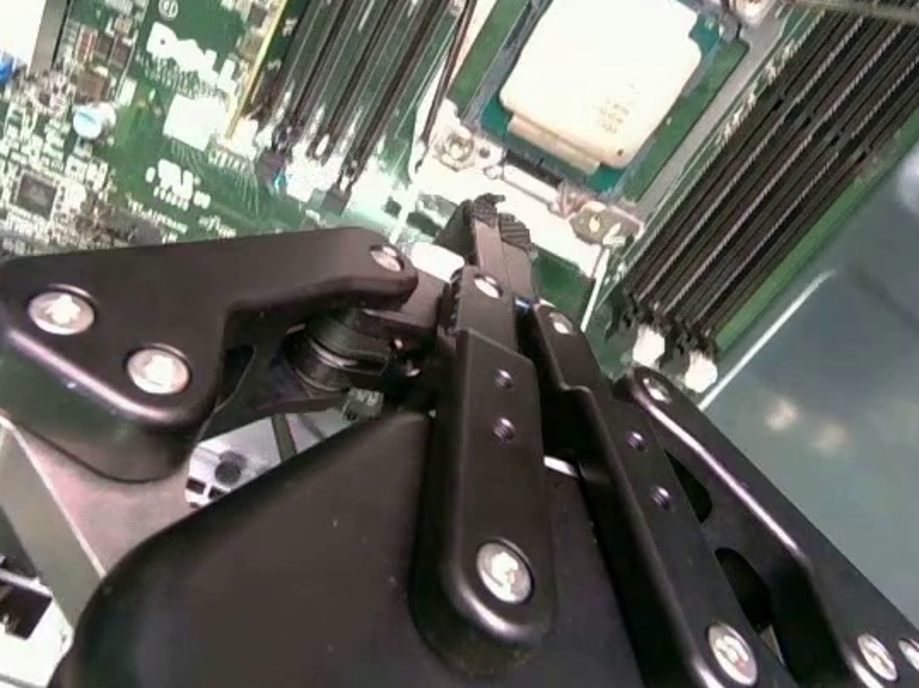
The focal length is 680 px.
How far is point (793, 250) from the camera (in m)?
0.21
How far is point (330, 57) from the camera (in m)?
0.18
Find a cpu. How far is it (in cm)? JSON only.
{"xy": [600, 64], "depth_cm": 18.0}
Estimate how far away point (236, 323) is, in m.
0.09
